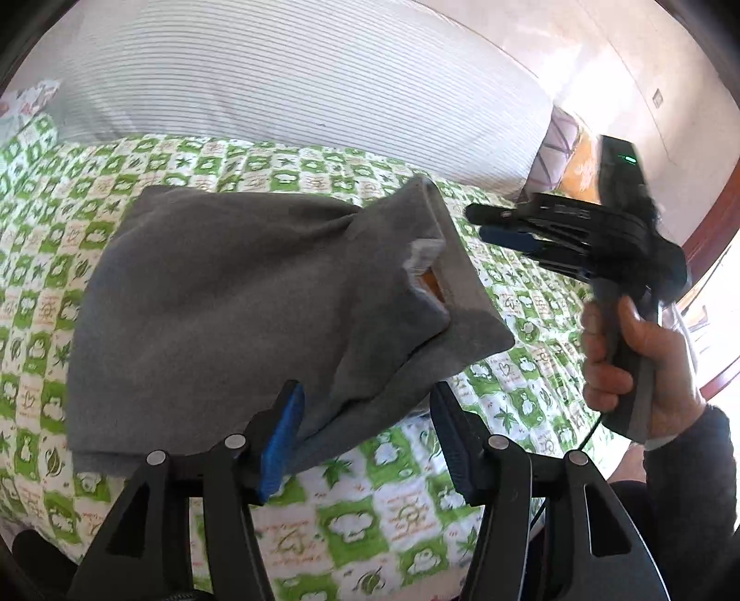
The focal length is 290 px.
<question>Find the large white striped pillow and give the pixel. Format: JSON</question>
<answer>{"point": [287, 78]}</answer>
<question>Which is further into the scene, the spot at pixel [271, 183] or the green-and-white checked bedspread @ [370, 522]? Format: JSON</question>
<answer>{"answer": "spot at pixel [271, 183]"}</answer>
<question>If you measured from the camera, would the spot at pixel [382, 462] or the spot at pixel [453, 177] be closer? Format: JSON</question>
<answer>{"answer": "spot at pixel [382, 462]"}</answer>
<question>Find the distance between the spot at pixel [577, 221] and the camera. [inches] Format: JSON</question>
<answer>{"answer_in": 5.1}</answer>
